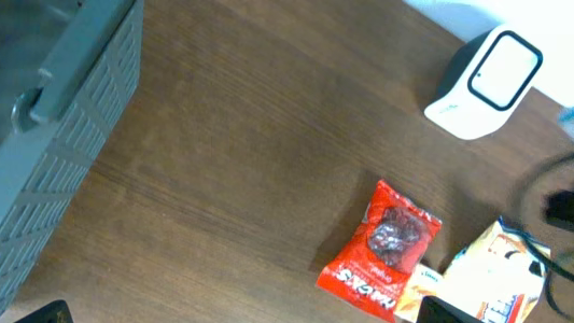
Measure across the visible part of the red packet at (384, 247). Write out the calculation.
Physical span ~ 15.9 cm
Endpoints: (353, 305), (410, 201)
Apparent span = sqrt((410 - 353)**2 + (305 - 201)**2) = 119 px
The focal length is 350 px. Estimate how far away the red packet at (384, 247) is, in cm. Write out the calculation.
Distance = focal length * physical span / apparent span = 350 * 15.9 / 119 = 46.8 cm
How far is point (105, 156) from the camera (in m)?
0.419
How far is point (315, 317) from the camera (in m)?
0.465
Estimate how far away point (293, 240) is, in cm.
46.3
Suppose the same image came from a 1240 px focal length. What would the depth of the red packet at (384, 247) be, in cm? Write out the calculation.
Distance = focal length * physical span / apparent span = 1240 * 15.9 / 119 = 165.7 cm
